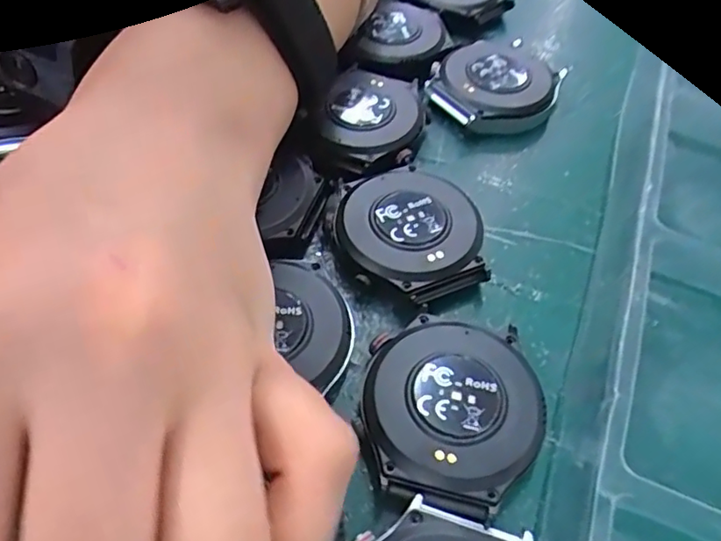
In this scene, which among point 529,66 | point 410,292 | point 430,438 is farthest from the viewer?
point 529,66

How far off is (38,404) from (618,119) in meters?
0.21

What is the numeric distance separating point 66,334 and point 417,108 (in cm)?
15.6

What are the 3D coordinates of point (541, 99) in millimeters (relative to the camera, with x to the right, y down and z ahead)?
(66, -62, 222)

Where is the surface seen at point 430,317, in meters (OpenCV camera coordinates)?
(0.018, 0.012, 0.159)

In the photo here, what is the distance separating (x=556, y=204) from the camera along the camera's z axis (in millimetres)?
203

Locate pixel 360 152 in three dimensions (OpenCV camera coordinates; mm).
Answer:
(0, -39, 200)

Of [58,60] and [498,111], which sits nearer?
[58,60]

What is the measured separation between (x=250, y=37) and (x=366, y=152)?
53 mm

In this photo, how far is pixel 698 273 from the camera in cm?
14.9

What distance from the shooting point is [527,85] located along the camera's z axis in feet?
0.73

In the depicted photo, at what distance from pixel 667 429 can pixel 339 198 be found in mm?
108

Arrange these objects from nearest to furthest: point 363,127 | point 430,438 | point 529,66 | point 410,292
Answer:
point 430,438 < point 410,292 < point 363,127 < point 529,66

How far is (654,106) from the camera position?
0.649 feet

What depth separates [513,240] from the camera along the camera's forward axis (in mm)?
188

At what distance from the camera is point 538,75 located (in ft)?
0.75

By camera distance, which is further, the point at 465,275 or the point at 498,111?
the point at 498,111

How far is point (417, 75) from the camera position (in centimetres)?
22.8

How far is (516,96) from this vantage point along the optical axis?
22.0cm

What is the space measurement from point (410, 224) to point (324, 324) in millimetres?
42

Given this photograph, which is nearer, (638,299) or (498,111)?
(638,299)

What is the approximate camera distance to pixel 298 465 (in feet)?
0.35

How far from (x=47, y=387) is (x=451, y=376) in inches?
3.51
